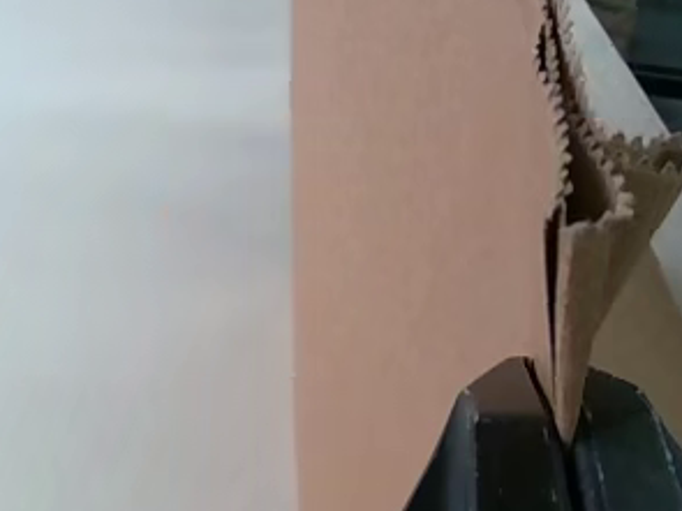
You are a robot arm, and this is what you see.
<question>Give me the range from the camera to pixel (236, 378). In cm, please. Digits only.</question>
<answer>24</answer>
<question>How far from pixel (68, 357) is pixel (236, 378) in cm? Digits only.</question>
<answer>5</answer>
<question>Give an estimate of the distance between pixel (280, 419) and pixel (239, 505). In cm, please. Digits only.</question>
<answer>3</answer>
<question>Work out which of pixel (8, 378) and pixel (588, 176) is closer to the camera.</question>
<answer>pixel (588, 176)</answer>
<question>Looking at this photo, what's the depth of pixel (68, 357) in cm? Digits only.</question>
<answer>25</answer>
<question>How much further from the camera does pixel (58, 255) appear to be than pixel (239, 505) in cm? Digits only.</question>
<answer>7</answer>
<question>Pixel (280, 419) is less than 12 centimetres from camera, true? Write 1 for yes and 0 for no.</question>
<answer>0</answer>
